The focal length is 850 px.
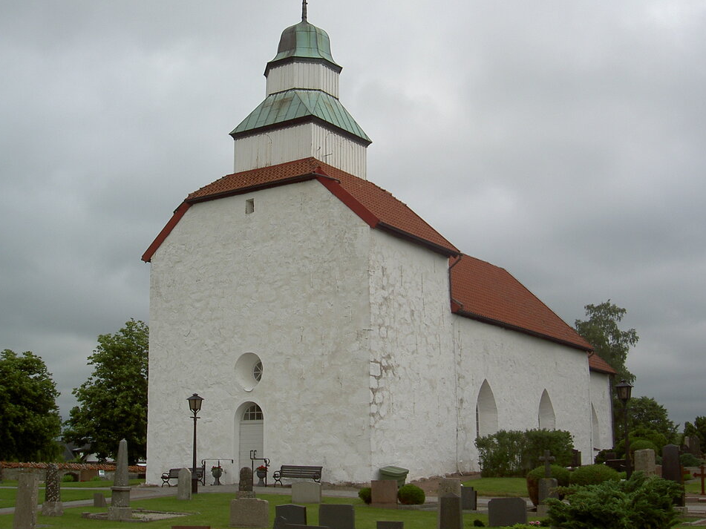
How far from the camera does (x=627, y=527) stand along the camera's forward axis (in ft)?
30.4

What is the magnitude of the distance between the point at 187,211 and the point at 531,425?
49.3ft

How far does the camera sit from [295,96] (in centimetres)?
2785

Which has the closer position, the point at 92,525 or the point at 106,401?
the point at 92,525

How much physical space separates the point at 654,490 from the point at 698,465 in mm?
27797

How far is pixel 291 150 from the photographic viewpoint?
2698 centimetres

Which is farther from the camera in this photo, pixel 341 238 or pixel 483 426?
pixel 483 426

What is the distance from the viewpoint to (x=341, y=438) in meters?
22.6

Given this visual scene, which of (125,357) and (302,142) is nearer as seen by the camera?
(302,142)

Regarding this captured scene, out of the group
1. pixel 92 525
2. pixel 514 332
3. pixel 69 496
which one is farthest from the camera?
pixel 514 332

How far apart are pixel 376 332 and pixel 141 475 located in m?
17.6

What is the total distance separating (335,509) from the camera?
47.9 ft

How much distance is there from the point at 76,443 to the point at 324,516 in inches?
1231

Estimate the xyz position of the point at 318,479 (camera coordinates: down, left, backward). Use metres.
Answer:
(5.67, 0.91, -22.53)

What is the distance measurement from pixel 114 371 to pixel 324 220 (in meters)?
22.5

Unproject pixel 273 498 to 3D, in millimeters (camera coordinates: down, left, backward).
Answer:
(5547, 1889, -20255)

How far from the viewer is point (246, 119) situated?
28.3m

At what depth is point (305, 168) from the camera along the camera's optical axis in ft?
82.0

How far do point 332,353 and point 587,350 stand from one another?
18.8m

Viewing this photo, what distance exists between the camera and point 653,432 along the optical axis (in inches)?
1536

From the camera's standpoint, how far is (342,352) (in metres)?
23.0

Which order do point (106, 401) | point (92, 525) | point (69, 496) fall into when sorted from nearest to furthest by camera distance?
point (92, 525) → point (69, 496) → point (106, 401)

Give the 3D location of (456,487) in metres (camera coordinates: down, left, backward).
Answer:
(3.91, -1.82, -15.07)
